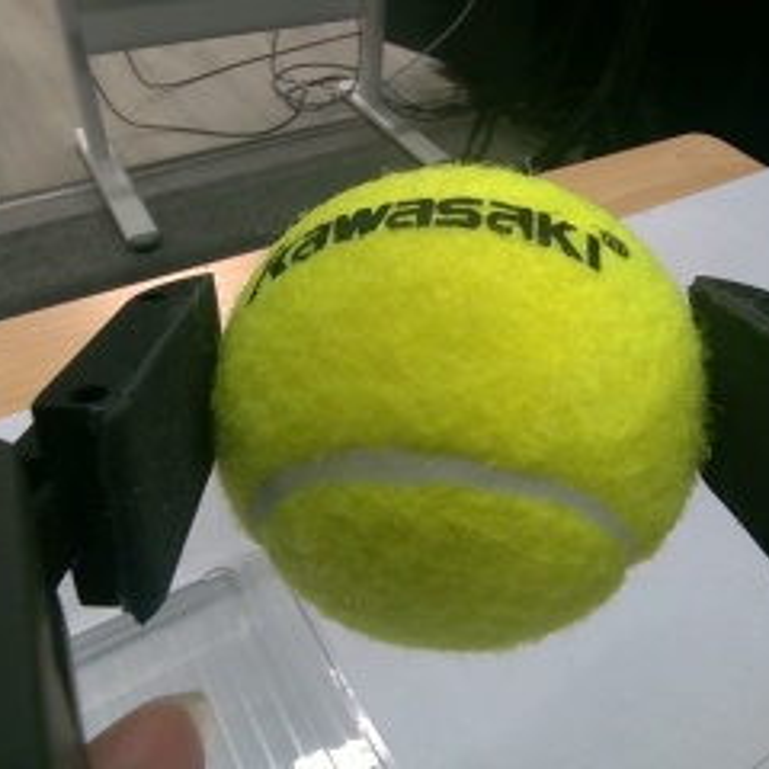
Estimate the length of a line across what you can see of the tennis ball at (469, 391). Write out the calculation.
True size ≈ 6.7 cm
Opposite edges: (285, 576), (630, 231)
Apparent size = √((630 − 285)² + (576 − 231)²) = 488 px
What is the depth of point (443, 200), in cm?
9.1
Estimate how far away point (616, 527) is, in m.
0.087
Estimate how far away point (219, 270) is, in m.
0.462
